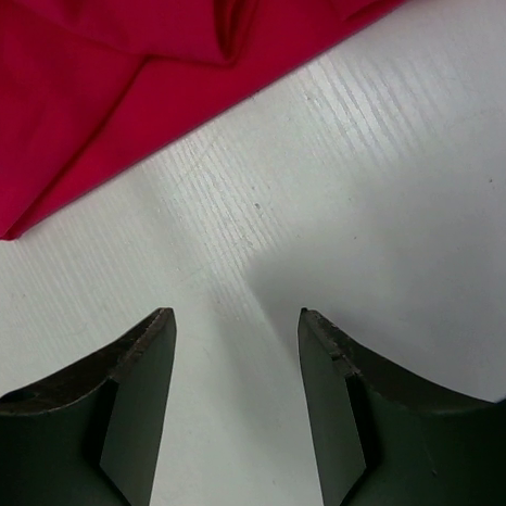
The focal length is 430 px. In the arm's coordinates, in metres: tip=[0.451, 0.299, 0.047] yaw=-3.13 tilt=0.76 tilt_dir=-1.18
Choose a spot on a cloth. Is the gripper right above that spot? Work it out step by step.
Cloth: pixel (34, 98)
Where the gripper would land: (263, 294)
Error right in the picture ~ -0.093 m
Error up in the picture ~ 0.082 m
Picture right, in the arm's axes = (cos(yaw), sin(yaw)) = (cos(-3.13), sin(-3.13)) = (-1.000, -0.012)
Picture up, in the arm's axes = (-sin(yaw), cos(yaw)) = (0.012, -1.000)
Move = error right * picture right + error up * picture up = -0.093 * (-1.000, -0.012) + 0.082 * (0.012, -1.000) = (0.094, -0.081) m
Goal = tip + move = (0.451, 0.299) + (0.094, -0.081) = (0.545, 0.218) m
Length of the move = sqrt(0.094**2 + (-0.081)**2) = 0.124 m
Lined up (within 0.02 m)? 0.124 >= 0.02, so no
